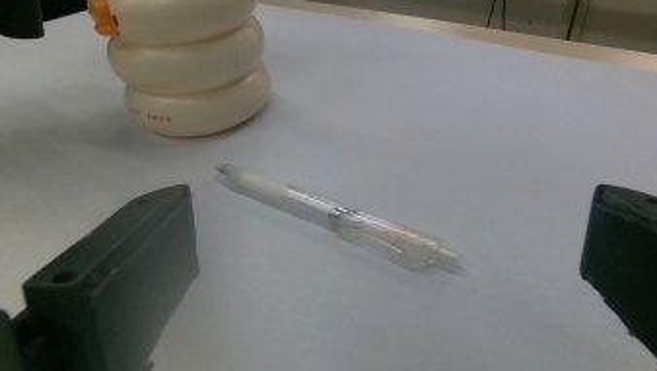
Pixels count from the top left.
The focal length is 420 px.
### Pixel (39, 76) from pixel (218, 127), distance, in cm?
Around 23.4 centimeters.

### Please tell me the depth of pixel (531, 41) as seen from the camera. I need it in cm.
Around 44.3 centimeters.

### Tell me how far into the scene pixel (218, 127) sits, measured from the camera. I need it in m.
Around 0.282 meters.

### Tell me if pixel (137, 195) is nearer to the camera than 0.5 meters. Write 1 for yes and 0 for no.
1

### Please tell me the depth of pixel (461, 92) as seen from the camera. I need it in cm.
Around 31.7 centimeters.

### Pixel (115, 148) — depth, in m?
Around 0.288 meters.

